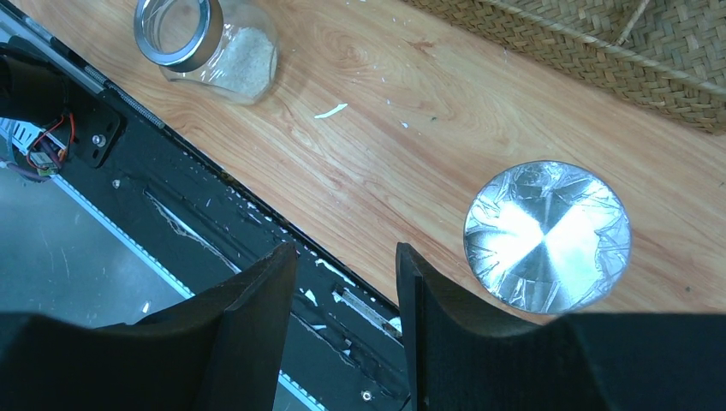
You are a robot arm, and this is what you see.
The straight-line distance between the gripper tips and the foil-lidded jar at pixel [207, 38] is 20.9 cm.
